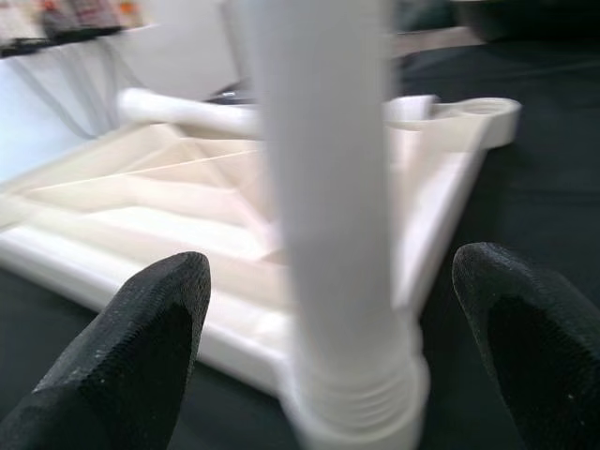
What depth would a depth sensor at the camera report for the spot at 168,347, in m? -> 0.071m.
What depth would a depth sensor at the camera report for the spot at 587,304, in m? -> 0.067m.
What depth would a depth sensor at the camera report for the spot at 464,282, in m? -> 0.095m.
What depth would a depth sensor at the camera report for the spot at 546,300, in m? -> 0.067m.
What depth would a depth sensor at the camera report for the spot at 523,286, in m? -> 0.072m.
What depth would a depth sensor at the camera report for the spot at 317,336, in m? -> 0.106m.
Estimate depth: the spot at 145,322. Measure in m. -> 0.065m.
